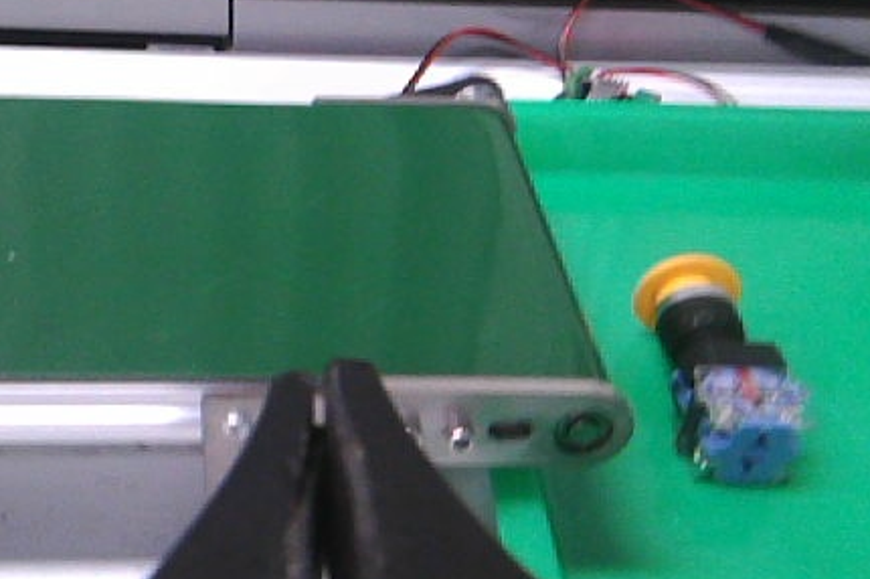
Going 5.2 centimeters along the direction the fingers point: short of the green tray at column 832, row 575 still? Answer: Yes.
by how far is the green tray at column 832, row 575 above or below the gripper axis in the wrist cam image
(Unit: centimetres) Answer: 13.6 down
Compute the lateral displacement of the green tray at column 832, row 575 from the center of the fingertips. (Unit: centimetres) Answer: 14.5 right
